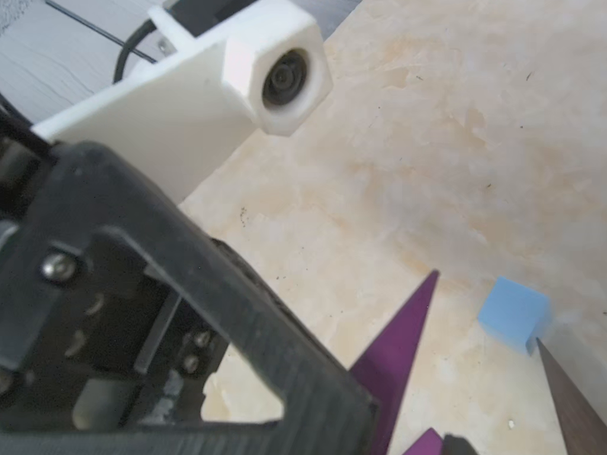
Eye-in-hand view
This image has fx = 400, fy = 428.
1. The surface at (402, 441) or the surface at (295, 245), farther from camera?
surface at (295, 245)
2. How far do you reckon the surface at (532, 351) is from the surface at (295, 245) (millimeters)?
217
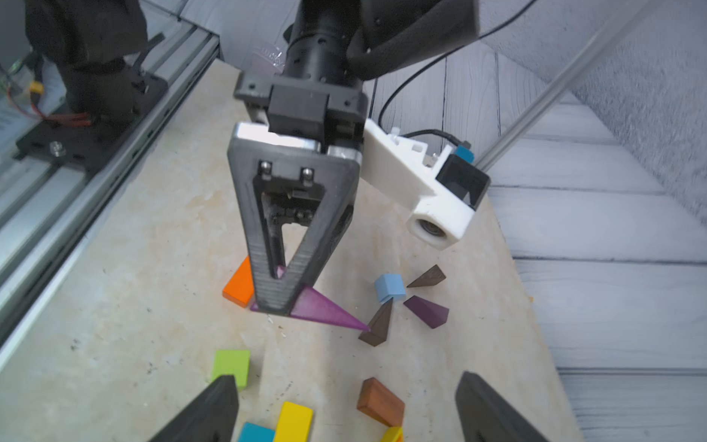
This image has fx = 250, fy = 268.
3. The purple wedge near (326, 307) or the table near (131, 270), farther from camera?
table
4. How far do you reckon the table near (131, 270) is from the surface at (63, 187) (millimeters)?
115
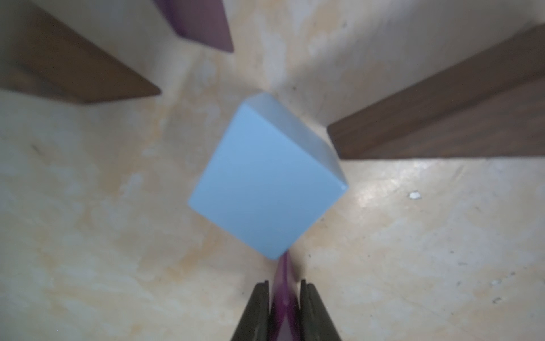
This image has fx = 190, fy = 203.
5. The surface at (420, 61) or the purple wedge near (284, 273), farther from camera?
purple wedge near (284, 273)
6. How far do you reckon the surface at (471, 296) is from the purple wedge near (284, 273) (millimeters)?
93
